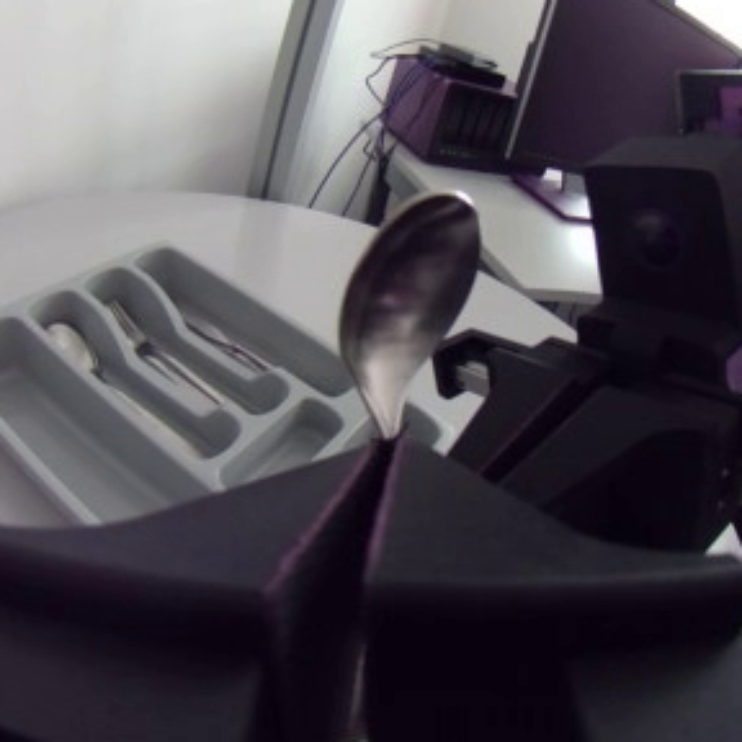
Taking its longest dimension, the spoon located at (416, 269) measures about 4.5 centimeters.
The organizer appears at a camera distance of 38.4 centimeters.
